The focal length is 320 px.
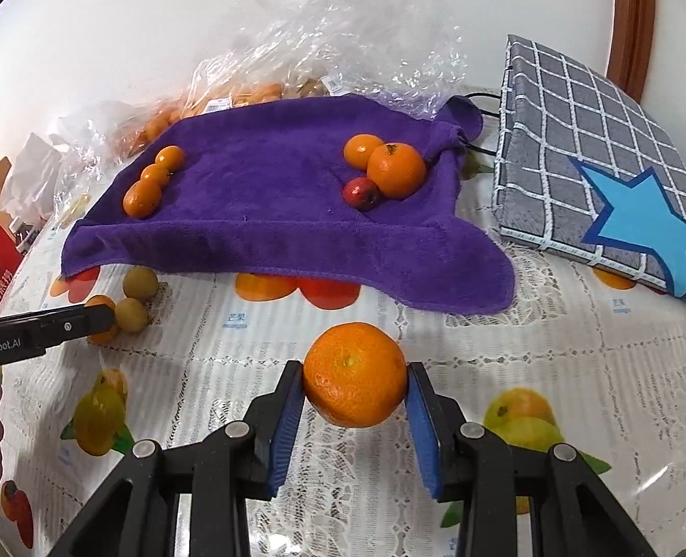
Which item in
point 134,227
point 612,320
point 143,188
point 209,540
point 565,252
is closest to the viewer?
point 209,540

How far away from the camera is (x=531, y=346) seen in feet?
0.477

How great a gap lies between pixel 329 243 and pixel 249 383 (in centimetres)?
8.7

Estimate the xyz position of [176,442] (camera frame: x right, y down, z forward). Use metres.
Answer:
(-0.091, 0.087, 0.137)

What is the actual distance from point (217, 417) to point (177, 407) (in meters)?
0.028

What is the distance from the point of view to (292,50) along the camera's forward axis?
342mm

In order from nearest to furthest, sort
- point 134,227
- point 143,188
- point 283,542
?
point 283,542
point 134,227
point 143,188

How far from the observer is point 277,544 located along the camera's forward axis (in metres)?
0.100

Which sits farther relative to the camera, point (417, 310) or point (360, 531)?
point (417, 310)

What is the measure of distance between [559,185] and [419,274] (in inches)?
5.90

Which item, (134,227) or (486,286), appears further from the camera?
(134,227)

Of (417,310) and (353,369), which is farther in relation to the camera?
(417,310)

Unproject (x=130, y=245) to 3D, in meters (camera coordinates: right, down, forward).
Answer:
(-0.171, -0.028, 0.213)

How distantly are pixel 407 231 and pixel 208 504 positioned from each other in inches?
5.62

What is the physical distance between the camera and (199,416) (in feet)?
0.480

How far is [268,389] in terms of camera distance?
0.501 feet

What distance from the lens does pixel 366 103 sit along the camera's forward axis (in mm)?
287

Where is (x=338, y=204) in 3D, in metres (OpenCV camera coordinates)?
(-0.003, -0.053, 0.224)

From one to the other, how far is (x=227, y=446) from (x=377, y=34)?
37.6cm

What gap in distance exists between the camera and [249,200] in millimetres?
248

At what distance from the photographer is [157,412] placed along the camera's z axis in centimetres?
14.9

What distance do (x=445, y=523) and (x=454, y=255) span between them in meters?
0.126

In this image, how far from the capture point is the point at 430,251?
0.152 meters
